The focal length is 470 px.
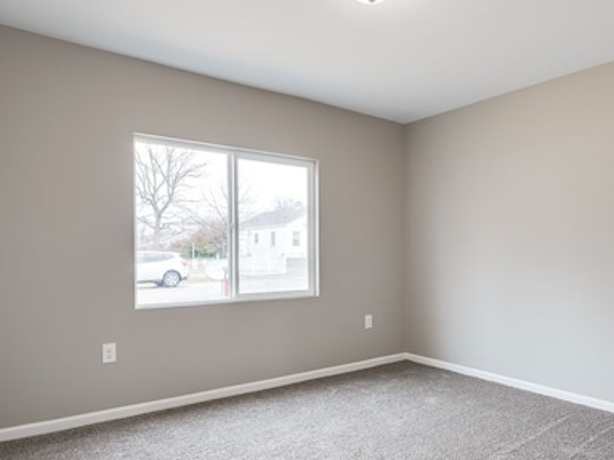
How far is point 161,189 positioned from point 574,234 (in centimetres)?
306

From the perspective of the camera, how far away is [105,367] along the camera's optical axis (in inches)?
126

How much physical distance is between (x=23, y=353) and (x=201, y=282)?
1.19 m

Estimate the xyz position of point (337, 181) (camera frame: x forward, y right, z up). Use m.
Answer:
(4.36, 0.29, 0.44)

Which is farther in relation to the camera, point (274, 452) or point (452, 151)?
point (452, 151)

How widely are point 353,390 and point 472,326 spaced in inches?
48.6

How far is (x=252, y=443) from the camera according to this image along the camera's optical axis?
277 centimetres

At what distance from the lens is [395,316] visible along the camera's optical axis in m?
4.72

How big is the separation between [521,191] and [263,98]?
2.25m

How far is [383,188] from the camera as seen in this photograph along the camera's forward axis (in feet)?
15.4

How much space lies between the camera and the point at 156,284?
11.4ft

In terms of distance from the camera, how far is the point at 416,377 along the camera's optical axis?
4.06m

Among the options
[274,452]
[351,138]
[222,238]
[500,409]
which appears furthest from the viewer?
[351,138]

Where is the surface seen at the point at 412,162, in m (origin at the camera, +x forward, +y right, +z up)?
(4.76, 1.09, 0.68)

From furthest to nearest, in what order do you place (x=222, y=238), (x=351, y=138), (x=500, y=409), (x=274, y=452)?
(x=351, y=138)
(x=222, y=238)
(x=500, y=409)
(x=274, y=452)

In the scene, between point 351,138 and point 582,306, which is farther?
point 351,138

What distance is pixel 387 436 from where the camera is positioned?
2.80m

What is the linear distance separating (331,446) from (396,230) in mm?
2536

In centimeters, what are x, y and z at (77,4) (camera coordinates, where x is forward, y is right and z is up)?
(268, -122, 121)

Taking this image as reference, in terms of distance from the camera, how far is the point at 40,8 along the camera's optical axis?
8.99 ft

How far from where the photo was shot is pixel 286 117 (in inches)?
160

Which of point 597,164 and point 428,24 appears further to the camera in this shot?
point 597,164

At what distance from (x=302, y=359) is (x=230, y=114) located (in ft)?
6.96
